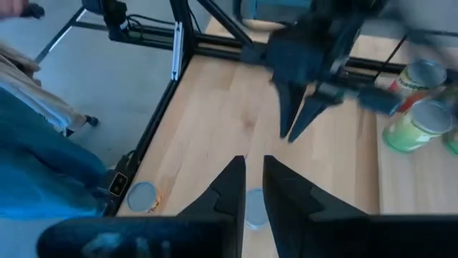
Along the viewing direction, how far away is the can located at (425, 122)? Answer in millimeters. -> 399 mm
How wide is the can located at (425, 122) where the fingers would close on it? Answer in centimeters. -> 6.5 cm
